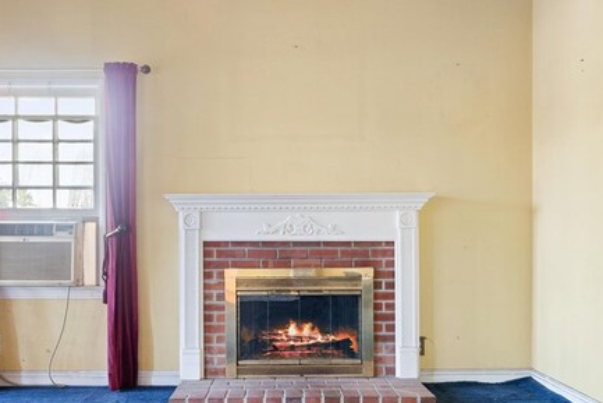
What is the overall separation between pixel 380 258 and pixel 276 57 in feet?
4.80

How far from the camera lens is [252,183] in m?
3.18

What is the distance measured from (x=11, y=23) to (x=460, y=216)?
317 cm

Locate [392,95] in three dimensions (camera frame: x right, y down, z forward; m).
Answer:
(0.58, -0.68, 3.25)

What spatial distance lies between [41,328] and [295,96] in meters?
2.24

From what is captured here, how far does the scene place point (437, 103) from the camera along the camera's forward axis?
3.27 metres

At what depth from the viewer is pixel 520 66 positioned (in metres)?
3.31

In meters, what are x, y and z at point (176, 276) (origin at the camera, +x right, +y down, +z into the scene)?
(-0.82, 0.49, 3.13)

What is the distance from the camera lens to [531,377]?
3.19 m

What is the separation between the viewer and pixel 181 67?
3209 mm

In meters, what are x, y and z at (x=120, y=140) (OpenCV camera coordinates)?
(-1.15, -0.38, 3.08)

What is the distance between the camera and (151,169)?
316 cm

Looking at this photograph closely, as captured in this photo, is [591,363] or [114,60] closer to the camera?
[591,363]

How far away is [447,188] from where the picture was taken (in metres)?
3.24

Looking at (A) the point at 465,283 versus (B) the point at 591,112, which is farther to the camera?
(A) the point at 465,283

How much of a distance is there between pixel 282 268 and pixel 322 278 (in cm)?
26

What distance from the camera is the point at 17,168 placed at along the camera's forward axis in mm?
3176

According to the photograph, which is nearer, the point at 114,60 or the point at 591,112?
the point at 591,112

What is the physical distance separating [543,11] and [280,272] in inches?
91.6

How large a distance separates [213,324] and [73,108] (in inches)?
67.2

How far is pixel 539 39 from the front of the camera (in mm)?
3253
